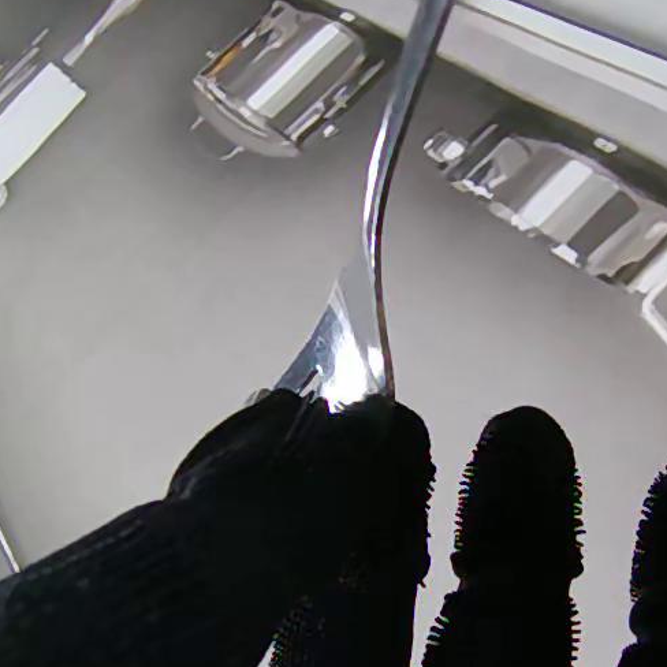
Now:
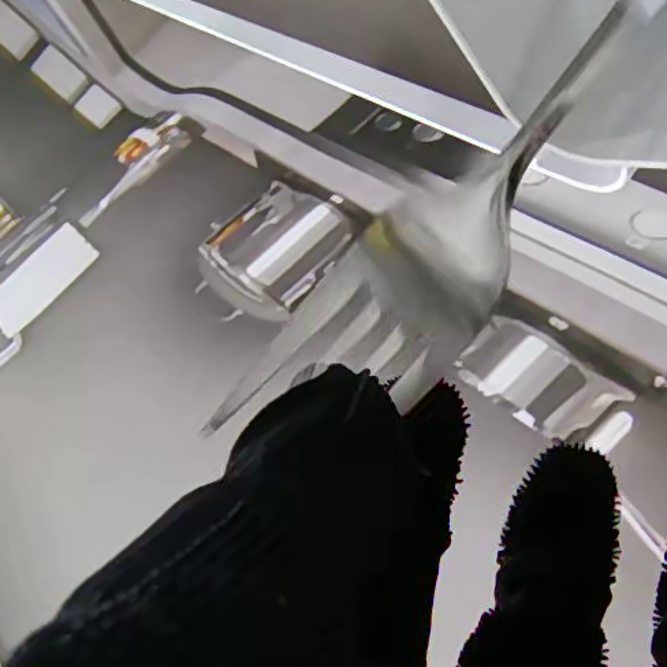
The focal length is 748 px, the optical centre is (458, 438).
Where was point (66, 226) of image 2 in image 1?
[49, 66]
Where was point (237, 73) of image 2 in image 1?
out of view
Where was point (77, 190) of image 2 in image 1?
[60, 29]
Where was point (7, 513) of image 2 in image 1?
[0, 374]
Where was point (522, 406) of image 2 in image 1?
[563, 240]
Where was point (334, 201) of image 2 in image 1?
[344, 19]
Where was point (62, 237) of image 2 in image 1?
[45, 78]
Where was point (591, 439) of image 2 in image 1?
[642, 275]
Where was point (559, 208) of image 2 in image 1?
[606, 12]
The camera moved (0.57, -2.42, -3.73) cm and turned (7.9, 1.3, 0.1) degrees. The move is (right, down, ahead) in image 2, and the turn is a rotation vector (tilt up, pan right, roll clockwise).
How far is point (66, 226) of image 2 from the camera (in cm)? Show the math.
Same point in image 1: (49, 66)
Lens distortion: small
Corrected for the turn = (49, 66) rotated by (-7.9, -1.3, -0.1) degrees = (50, 184)
Disparity in y = 184 − 226 = -42 px
Pixels from centre = 184 − 438 = -254 px
Depth = (focal length × move down − pixels from centre × move ahead) / disparity = (748 × (-2.42) − (-254) × (-3.73)) / (-42) = (-1810.16 − 947.42) / (-42) = -2757.58 / (-42) = 65.7 cm
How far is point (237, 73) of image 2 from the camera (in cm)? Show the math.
Same point in image 1: out of view, so can't triangulate
Depth by eye ≈ 67.4 cm
